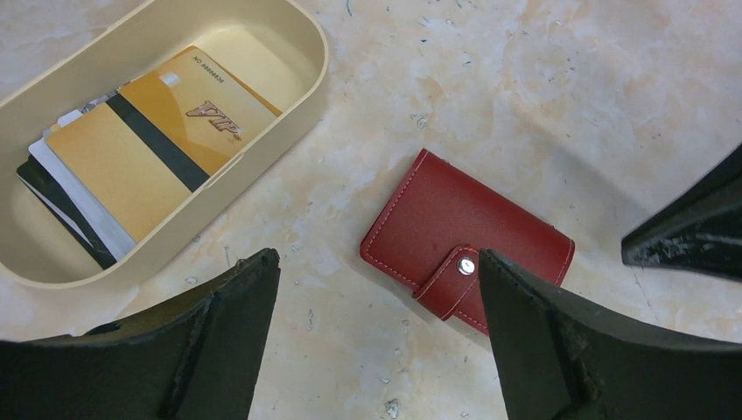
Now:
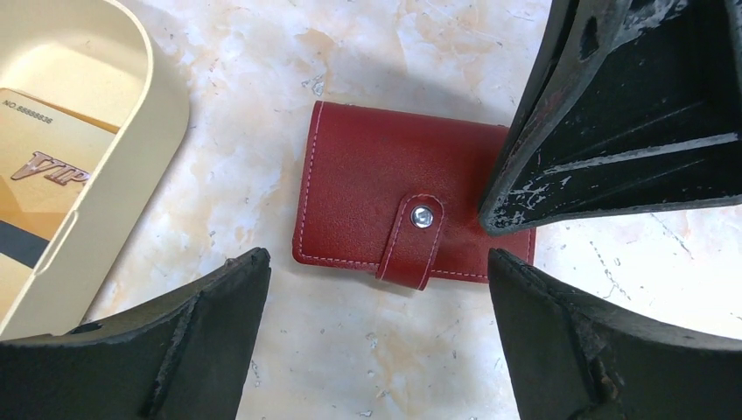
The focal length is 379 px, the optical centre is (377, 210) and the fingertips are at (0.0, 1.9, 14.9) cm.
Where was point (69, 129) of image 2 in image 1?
[233, 91]
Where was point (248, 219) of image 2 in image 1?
[341, 202]
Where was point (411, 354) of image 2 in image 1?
[432, 347]
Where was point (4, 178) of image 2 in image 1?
[181, 112]
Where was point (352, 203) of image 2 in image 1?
[419, 232]
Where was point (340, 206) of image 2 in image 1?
[410, 230]
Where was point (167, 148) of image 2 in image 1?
[303, 129]
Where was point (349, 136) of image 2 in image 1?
[437, 184]
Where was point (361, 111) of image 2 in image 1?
[453, 170]
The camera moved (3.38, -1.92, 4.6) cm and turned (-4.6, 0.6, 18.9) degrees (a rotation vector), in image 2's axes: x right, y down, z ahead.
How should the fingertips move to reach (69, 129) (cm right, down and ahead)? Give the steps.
In image 1: (233, 91)
Lens distortion: small
With the camera's turn undone = (233, 91) rotated by (4.6, -0.6, -18.9) degrees = (188, 113)
Shift in x = 188 - 69 = 119 px
Pixels from centre = 188 - 377 = -189 px
Depth = (focal length * move right - pixels from centre * move ahead) / shift = (379 * 3.38 - (-189) * 4.6) / 119 = (1281.02 - (-869.4)) / 119 = 2150.42 / 119 = 18.1 cm
Right of the camera ≈ -14.9 cm
Down from the camera ≈ -3.9 cm
From the fingertips = (right, down, depth) - fingertips = (-14.9, -3.9, 18.1) - (0.0, 1.9, 14.9) = (-14.9, -5.8, 3.2) cm
Would the fingertips close on that exact spot? no
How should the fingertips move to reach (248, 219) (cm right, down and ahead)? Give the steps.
In image 1: (341, 202)
Lens distortion: small
With the camera's turn undone = (341, 202) rotated by (4.6, -0.6, -18.9) degrees = (331, 185)
Shift in x = 331 - 248 = 83 px
Pixels from centre = 331 - 377 = -46 px
Depth = (focal length * move right - pixels from centre * move ahead) / shift = (379 * 3.38 - (-46) * 4.6) / 83 = (1281.02 - (-211.6)) / 83 = 1492.62 / 83 = 18.0 cm
Right of the camera = (x - centre x) * depth / focal length = (248 - 377) * 18.0 / 379 = -6.1 cm
Down from the camera = (y - centre y) * depth / focal length = (219 - 210) * 18.0 / 379 = 0.4 cm
From the fingertips = (right, down, depth) - fingertips = (-6.1, 0.4, 18.0) - (0.0, 1.9, 14.9) = (-6.1, -1.5, 3.1) cm
Would the fingertips close on that exact spot? no
